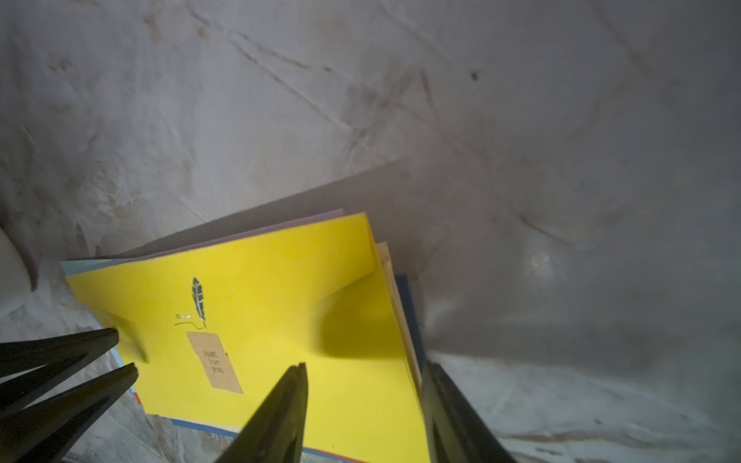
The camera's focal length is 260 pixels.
teleop check: sideways distance from claw to the yellow envelope? [cm] Reply in plain English.
Probably 2.7 centimeters left.
how far ahead of the gripper tips is the yellow envelope along its axis
[cm] Reply in plain English.
Approximately 1.6 centimeters.
In the gripper's frame, what's the up/down move from the current aim to the yellow envelope? [cm] Reply in plain English.
Looks like 2.1 centimeters up.
